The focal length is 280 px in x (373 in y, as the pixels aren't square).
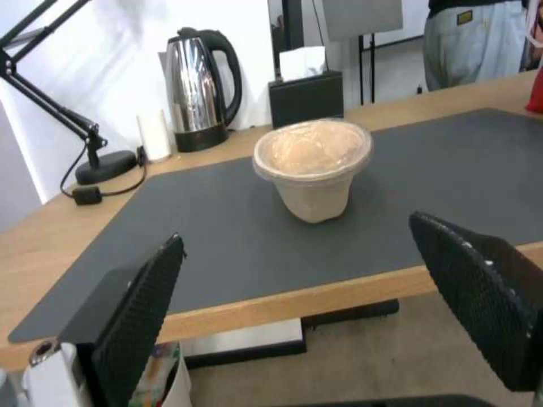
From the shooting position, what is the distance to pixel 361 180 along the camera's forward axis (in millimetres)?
405

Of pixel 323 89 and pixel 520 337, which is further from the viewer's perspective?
pixel 323 89

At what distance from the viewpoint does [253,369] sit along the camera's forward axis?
1.250 meters

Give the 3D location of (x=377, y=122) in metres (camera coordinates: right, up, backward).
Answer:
(0.252, 0.153, -0.652)

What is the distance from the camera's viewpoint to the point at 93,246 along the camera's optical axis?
38.2 centimetres

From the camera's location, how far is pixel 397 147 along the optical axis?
1.627 ft

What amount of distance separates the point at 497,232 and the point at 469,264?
0.749 ft

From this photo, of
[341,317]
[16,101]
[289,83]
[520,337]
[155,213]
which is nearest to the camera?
[520,337]

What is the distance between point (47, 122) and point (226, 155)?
0.637 meters

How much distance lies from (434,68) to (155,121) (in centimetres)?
118.8

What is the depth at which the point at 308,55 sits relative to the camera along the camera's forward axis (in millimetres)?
757

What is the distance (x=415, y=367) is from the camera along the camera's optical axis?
115.7 centimetres

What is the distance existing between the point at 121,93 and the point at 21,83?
0.840ft

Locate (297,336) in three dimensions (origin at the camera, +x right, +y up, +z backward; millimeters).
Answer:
(126, -454, -1310)

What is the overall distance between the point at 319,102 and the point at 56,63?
772 millimetres

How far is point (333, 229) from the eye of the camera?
0.312 metres

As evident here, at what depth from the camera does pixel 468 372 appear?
111.1 centimetres

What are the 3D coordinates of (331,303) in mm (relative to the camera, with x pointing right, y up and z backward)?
(52, -61, -237)

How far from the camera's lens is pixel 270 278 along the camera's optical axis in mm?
261

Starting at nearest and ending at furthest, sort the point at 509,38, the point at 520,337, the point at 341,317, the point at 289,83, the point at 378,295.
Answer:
the point at 520,337, the point at 378,295, the point at 289,83, the point at 509,38, the point at 341,317

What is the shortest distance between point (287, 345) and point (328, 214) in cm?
108.3

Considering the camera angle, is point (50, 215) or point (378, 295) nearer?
point (378, 295)

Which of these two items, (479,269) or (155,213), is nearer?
(479,269)
